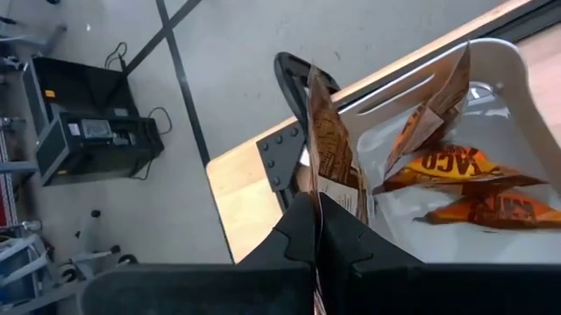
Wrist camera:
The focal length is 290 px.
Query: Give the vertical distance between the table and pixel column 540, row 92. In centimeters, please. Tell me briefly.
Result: Its height is 0 centimeters.
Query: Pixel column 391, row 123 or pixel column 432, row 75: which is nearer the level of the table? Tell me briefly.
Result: Pixel column 391, row 123 is lower.
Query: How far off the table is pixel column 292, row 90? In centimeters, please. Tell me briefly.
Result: It's 4 centimeters up.
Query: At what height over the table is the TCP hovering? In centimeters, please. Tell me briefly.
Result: The tips are 18 centimeters up.
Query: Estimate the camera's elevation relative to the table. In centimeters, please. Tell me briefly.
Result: The camera is at 27 centimeters.
